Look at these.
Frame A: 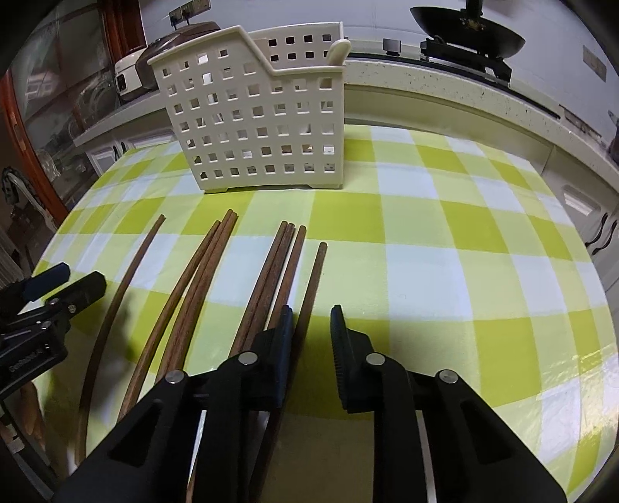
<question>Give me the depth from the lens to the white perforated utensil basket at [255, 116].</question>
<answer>0.154 m</answer>
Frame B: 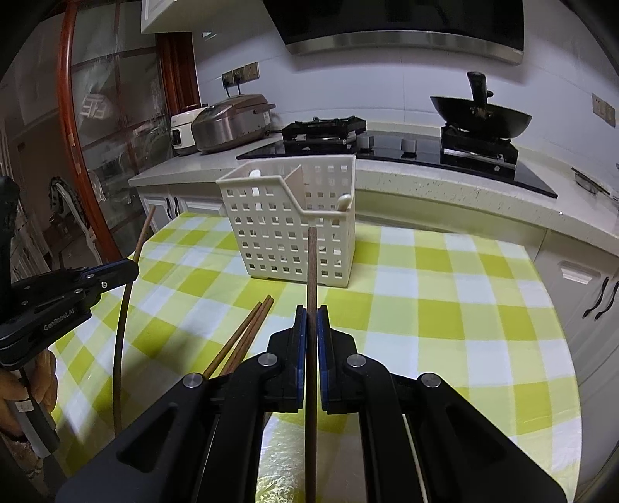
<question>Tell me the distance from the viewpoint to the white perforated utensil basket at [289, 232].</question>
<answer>0.268 m</answer>
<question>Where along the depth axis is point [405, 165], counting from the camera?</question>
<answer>0.408 m</answer>
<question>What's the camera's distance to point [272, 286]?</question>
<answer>0.317 m</answer>
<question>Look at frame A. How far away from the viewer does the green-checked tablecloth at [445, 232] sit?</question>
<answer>0.166 m</answer>
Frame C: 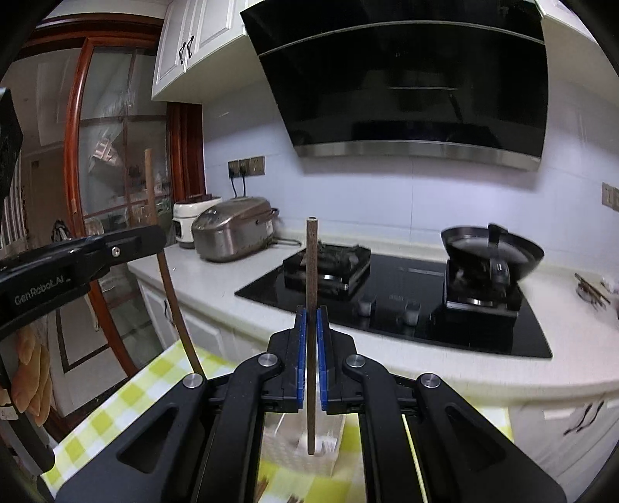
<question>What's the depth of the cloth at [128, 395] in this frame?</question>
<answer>0.349 m</answer>
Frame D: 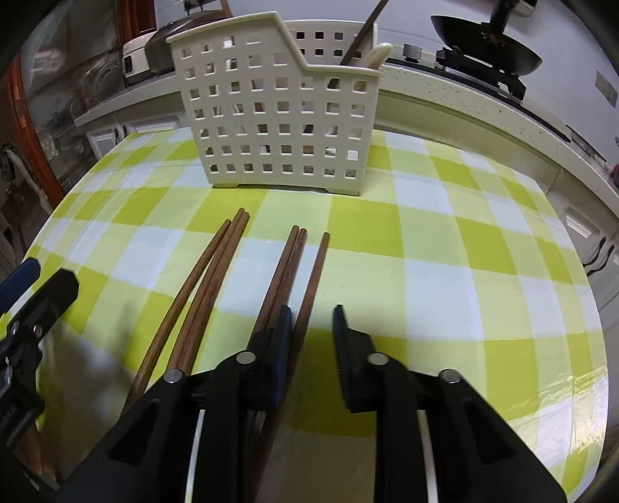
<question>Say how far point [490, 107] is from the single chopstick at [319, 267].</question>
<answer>0.327 m</answer>
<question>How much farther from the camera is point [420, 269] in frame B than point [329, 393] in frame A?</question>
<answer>0.204 m</answer>
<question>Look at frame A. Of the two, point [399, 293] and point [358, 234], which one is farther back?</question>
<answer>Point [358, 234]</answer>
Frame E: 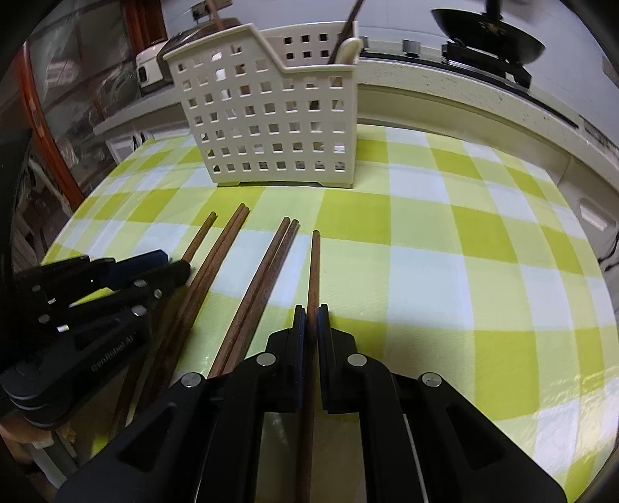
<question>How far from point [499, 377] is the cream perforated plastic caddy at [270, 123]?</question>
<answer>0.235 m</answer>
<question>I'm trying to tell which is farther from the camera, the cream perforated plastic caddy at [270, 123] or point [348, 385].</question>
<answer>The cream perforated plastic caddy at [270, 123]</answer>
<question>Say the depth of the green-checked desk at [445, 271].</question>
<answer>0.143 m</answer>
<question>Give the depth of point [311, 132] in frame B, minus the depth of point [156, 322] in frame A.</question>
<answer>0.499 m</answer>
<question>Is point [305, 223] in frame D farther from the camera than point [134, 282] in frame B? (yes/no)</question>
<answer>No</answer>
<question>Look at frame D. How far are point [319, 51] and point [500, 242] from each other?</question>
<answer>0.241 m</answer>
